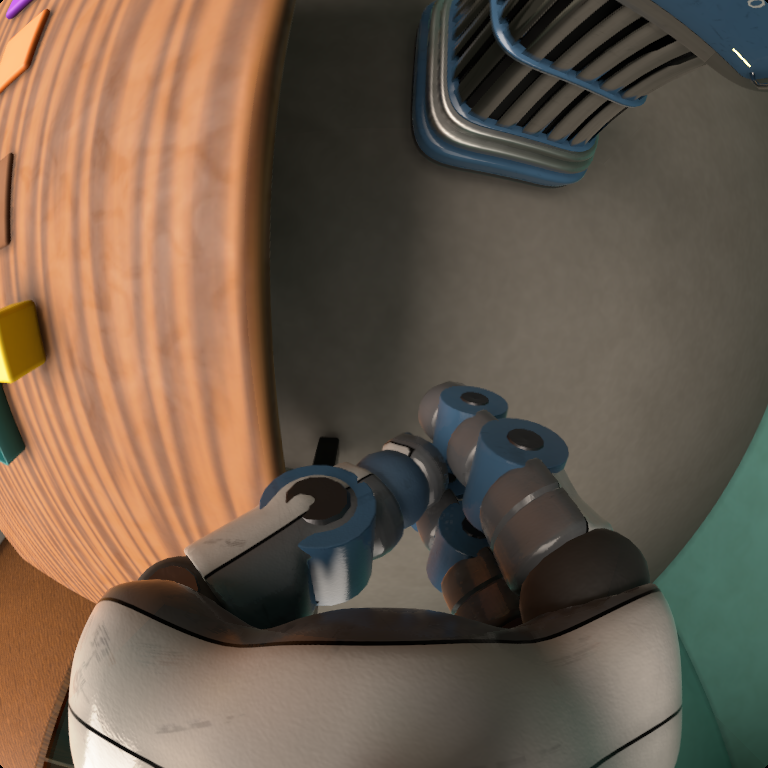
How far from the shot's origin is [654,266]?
81.8 cm

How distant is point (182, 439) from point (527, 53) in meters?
0.646

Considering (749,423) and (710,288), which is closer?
(710,288)

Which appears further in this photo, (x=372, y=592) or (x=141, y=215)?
(x=372, y=592)

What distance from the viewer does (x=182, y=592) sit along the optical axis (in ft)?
0.118

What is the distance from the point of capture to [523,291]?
2.865 ft

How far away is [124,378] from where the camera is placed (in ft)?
0.627

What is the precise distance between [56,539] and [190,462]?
0.477m

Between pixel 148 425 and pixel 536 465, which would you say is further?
pixel 148 425

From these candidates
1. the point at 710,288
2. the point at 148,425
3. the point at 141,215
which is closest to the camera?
the point at 141,215

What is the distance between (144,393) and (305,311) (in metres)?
0.728

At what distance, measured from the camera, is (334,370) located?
38.23 inches

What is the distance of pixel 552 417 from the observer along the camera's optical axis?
1.063m

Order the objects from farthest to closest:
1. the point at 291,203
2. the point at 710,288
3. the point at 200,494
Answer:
the point at 710,288 > the point at 291,203 > the point at 200,494

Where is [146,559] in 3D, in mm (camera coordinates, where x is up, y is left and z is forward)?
(-225, 304, 297)

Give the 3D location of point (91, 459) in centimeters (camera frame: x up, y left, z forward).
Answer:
(-7.5, 29.2, 22.6)

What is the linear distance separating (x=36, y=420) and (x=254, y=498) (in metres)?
0.281

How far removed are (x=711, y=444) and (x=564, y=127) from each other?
1.950m

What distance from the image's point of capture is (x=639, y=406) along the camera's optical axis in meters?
1.059

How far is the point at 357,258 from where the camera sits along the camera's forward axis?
2.731 ft

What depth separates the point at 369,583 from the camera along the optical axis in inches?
58.38

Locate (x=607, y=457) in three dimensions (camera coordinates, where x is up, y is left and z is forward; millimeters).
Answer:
(-320, -973, 1164)

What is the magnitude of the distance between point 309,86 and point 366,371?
2.844 feet
